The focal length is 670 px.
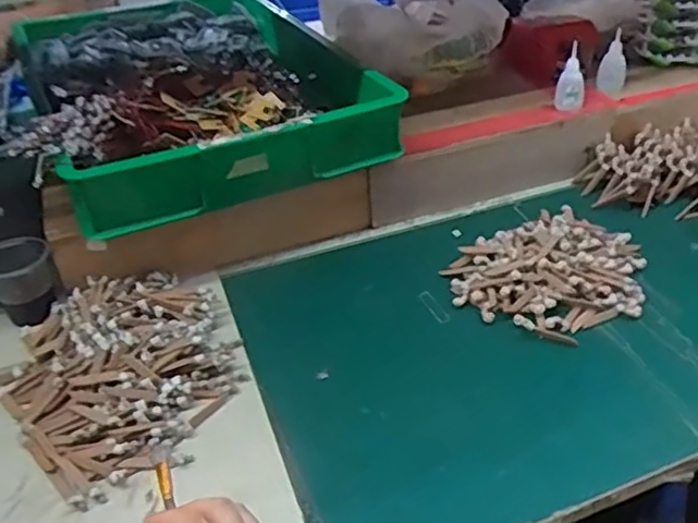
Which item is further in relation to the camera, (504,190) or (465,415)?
(504,190)

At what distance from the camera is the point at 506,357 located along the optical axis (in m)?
0.654

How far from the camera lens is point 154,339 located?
631mm

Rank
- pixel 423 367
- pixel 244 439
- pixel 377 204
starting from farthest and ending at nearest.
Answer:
pixel 377 204 > pixel 423 367 > pixel 244 439

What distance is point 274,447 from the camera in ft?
1.897

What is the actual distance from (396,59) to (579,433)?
0.558m

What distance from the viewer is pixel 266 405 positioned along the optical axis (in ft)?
2.020

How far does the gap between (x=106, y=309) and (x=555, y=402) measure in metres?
0.448

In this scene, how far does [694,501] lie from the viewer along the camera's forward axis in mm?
1082

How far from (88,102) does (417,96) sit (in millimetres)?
440

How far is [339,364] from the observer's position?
0.657 m

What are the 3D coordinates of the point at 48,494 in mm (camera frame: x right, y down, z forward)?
(-239, 185, 555)

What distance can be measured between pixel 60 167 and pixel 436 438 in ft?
1.393

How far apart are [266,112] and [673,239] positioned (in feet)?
1.634

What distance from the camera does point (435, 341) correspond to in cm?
67.8

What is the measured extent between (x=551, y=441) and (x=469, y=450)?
0.227 feet

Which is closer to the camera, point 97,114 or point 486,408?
point 486,408

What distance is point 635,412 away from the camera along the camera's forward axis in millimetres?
582

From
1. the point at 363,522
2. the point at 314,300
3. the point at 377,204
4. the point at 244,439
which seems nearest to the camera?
the point at 363,522

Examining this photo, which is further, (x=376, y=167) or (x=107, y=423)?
(x=376, y=167)

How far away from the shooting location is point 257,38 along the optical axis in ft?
3.662

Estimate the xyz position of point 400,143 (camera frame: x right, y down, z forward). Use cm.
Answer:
(5.9, -13.6, 77.3)

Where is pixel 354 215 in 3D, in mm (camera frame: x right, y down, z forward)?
(7, -56, 813)
